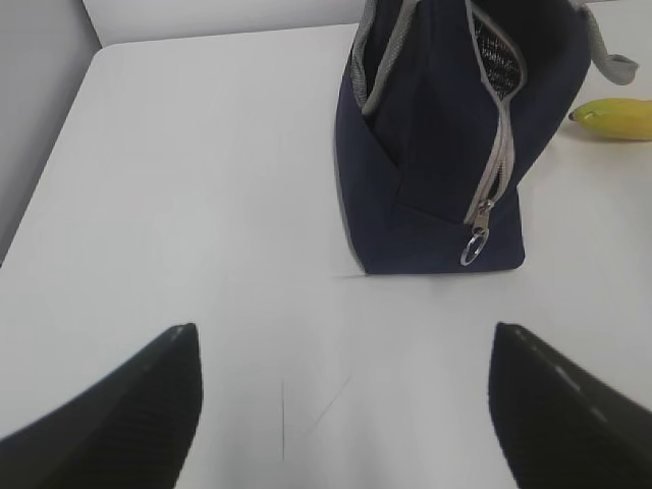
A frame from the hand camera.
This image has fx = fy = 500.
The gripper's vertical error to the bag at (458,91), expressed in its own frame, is 4 cm up.
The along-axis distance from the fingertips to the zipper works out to 20 cm.
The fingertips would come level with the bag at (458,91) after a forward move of 21 cm.
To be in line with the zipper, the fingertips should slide 10 cm to the right.
